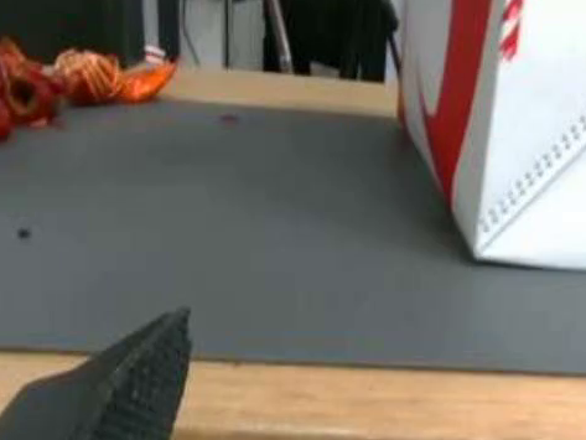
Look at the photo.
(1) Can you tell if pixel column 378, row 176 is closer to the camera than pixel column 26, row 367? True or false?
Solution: False.
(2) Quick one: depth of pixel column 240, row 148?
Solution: 0.444 m.
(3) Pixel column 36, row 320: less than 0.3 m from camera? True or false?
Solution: True.
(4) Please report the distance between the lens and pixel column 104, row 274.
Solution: 0.255 m.
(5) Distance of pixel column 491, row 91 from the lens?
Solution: 0.253 m.
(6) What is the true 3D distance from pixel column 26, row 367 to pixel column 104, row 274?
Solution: 0.059 m.
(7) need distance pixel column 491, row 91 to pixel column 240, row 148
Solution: 0.226 m.
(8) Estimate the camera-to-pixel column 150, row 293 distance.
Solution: 0.240 m.
